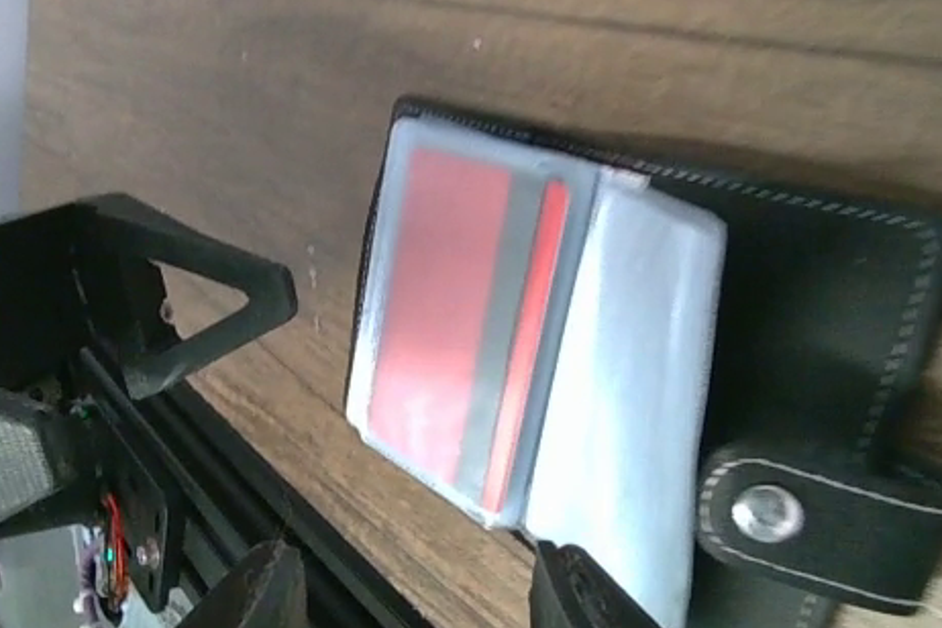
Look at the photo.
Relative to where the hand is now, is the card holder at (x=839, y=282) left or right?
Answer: Hmm, right.
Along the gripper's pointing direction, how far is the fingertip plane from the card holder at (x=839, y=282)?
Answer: 0.059 m forward.
